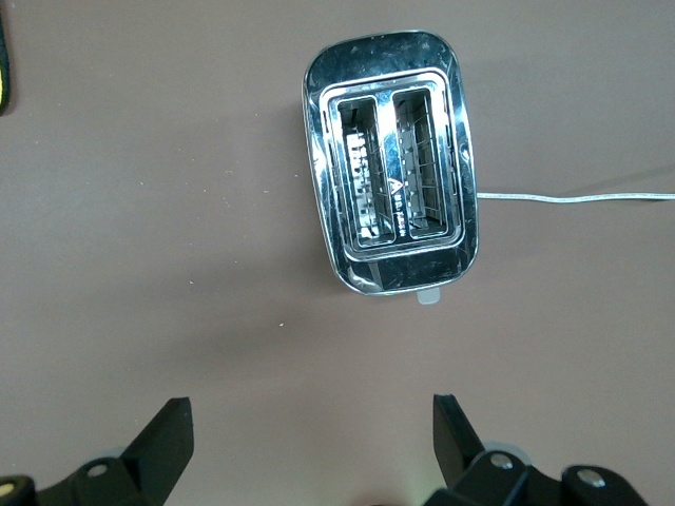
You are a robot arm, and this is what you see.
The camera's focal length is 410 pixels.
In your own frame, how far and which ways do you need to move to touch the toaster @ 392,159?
Right: 2.5 inches, up: 4.8 inches, forward: 9.4 inches

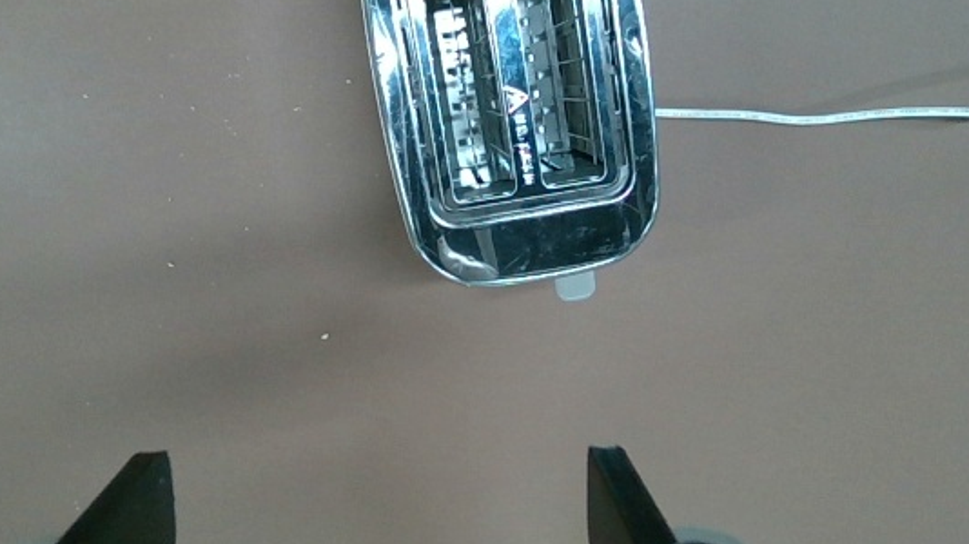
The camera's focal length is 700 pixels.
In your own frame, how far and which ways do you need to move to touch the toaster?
Right: 2.3 inches, up: 4.5 inches, forward: 9.5 inches

